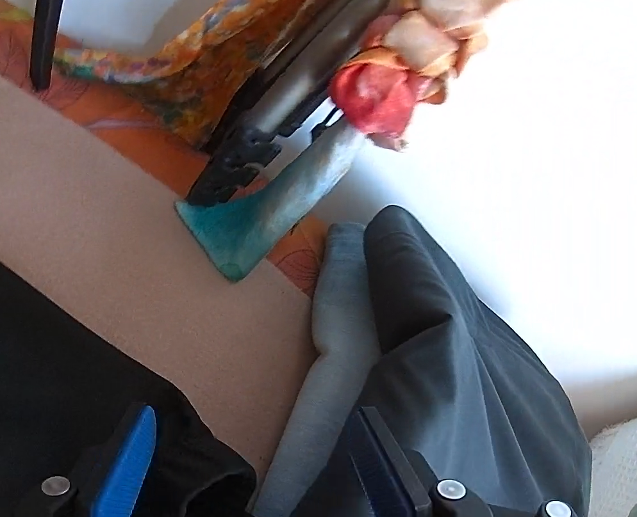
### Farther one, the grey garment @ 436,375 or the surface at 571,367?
The surface at 571,367.

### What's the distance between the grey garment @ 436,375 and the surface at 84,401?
13.4 cm.

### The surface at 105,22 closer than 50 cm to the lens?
Yep.

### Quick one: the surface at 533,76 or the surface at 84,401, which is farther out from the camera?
The surface at 533,76.

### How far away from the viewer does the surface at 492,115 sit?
24.9 cm.

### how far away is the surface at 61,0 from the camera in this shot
16.3 cm.

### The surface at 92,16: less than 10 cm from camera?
Nope.

